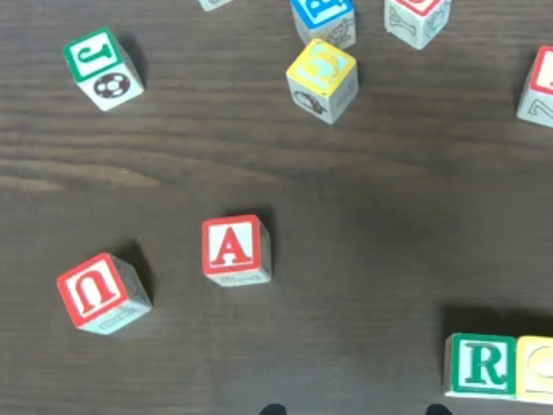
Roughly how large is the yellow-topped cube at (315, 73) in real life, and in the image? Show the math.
True span ~ 3.9 cm
Edge pixels: (296, 58), (350, 101)
Span in pixels = sqrt((350 - 296)**2 + (101 - 58)**2) = 69 px
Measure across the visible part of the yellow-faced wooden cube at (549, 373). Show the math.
True span ~ 2.9 cm
Edge pixels: (549, 338), (549, 402)
Span in pixels = 402 - 338 = 64 px
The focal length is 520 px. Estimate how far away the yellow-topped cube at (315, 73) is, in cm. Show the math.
Depth = focal length * true span / span in pixels = 520 * 3.9 / 69 = 29.4 cm
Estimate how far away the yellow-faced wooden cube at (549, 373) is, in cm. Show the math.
Depth = focal length * true span / span in pixels = 520 * 2.9 / 64 = 23.6 cm
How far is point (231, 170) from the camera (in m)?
0.31
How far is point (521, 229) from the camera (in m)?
0.29
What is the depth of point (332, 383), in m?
0.28
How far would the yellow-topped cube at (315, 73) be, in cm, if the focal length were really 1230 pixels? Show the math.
Depth = focal length * true span / span in pixels = 1230 * 3.9 / 69 = 69.5 cm
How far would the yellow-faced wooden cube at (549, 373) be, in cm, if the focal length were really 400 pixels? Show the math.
Depth = focal length * true span / span in pixels = 400 * 2.9 / 64 = 18.1 cm
